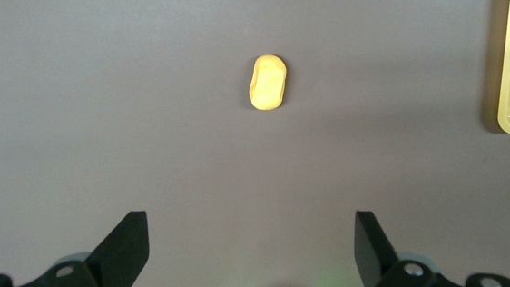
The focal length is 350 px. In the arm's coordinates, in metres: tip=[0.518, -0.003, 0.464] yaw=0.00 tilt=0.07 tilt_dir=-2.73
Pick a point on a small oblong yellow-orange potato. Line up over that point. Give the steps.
Small oblong yellow-orange potato: pixel (268, 82)
Going straight down, the gripper lands at: (285, 105)
Gap right in the picture ≈ -0.025 m
Gap up in the picture ≈ 0.047 m
Picture right, in the arm's axes = (cos(yaw), sin(yaw)) = (cos(0.00), sin(0.00)) = (1.000, 0.000)
Picture up, in the arm's axes = (-sin(yaw), cos(yaw)) = (0.000, 1.000)
Move = gap right × picture right + gap up × picture up = -0.025 × (1.000, 0.000) + 0.047 × (0.000, 1.000) = (-0.025, 0.047) m
Target = tip + move = (0.518, -0.003) + (-0.025, 0.047) = (0.493, 0.044) m
Length of the move = √((-0.025)² + 0.047²) = 0.053 m
Lined up already (within 0.02 m)? 0.053 ≥ 0.02, so no
